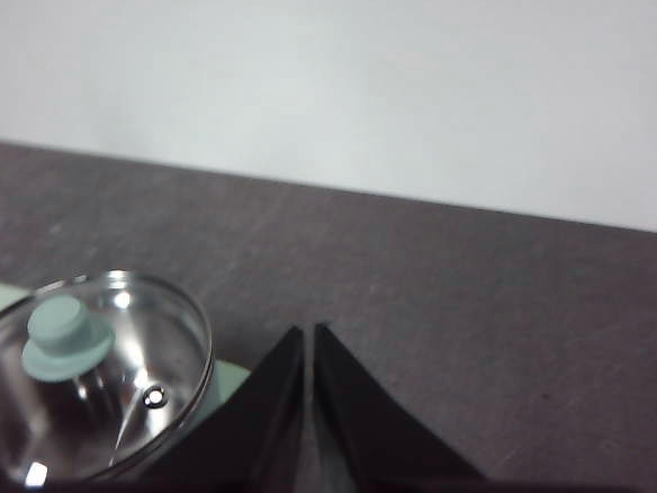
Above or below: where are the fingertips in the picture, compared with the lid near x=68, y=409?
The fingertips appear above the lid near x=68, y=409 in the picture.
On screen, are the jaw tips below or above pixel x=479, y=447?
In the camera image, the jaw tips are above pixel x=479, y=447.
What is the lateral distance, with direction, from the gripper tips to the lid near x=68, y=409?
Just about 16.1 centimetres left.
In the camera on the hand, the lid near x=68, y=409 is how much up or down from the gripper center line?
Roughly 17.1 centimetres down.
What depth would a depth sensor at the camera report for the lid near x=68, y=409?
Its depth is about 34.5 centimetres.
